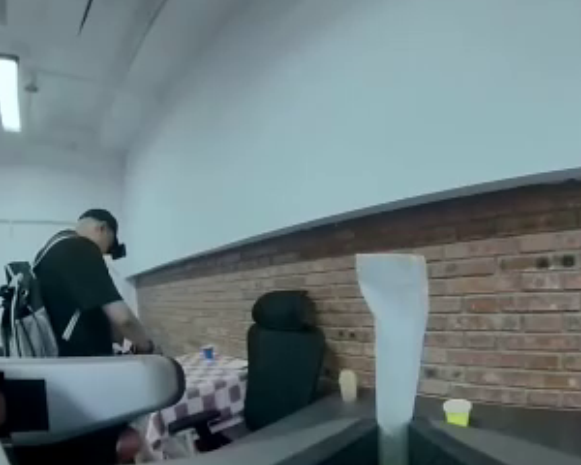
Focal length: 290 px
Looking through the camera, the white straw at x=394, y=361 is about 91 mm away.
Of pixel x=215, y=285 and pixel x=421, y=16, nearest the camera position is pixel x=421, y=16.
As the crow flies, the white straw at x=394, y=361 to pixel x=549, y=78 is 832 mm.
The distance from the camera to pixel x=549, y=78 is 501 mm.
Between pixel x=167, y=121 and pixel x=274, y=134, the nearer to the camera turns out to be pixel x=274, y=134.
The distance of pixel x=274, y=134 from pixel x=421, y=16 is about 744 mm.
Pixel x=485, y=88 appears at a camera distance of 632 mm.
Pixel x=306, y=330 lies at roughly 1114 mm from the camera.
